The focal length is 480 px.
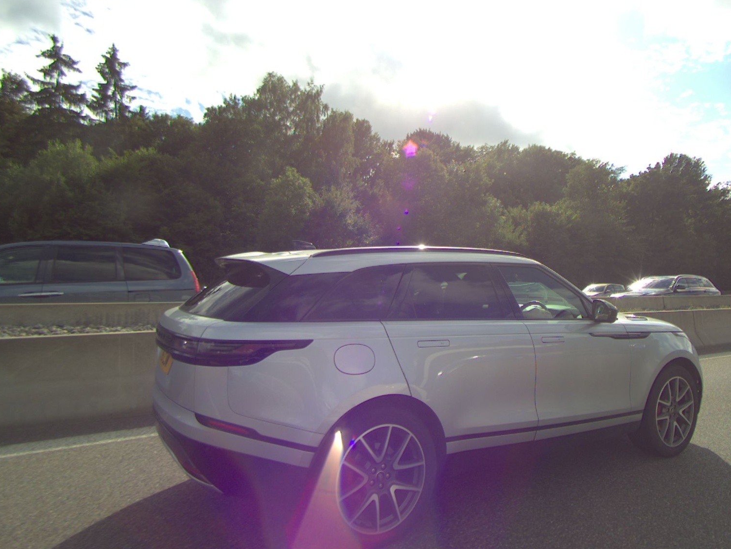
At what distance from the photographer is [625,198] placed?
60.8m

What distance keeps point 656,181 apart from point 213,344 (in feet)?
229

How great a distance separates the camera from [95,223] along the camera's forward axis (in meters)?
36.4

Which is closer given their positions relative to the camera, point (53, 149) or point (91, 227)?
point (91, 227)

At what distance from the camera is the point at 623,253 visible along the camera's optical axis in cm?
5591

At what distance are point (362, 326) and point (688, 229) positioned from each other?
8190 centimetres

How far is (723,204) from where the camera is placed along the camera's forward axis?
6673 cm

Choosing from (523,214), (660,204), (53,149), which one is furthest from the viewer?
(660,204)

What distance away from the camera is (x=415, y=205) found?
40.5 m

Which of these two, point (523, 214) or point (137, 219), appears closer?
point (137, 219)

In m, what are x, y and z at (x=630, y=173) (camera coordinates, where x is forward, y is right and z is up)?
(63.54, 36.18, 13.24)

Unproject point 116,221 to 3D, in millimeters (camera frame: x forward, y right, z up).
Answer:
(36708, -18595, 3820)

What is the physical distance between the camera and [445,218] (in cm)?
4099

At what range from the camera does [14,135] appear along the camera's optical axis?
5026cm

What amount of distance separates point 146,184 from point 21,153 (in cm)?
1335

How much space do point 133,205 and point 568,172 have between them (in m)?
47.0

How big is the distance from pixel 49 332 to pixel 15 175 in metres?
43.7

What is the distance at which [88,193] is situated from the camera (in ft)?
121

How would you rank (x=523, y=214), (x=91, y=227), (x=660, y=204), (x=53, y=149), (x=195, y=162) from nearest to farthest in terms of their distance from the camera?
(x=91, y=227) < (x=53, y=149) < (x=195, y=162) < (x=523, y=214) < (x=660, y=204)

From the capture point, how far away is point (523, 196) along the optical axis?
72.0 metres

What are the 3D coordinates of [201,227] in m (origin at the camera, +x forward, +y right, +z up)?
(41.62, -13.91, 3.89)

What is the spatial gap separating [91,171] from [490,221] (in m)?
33.7
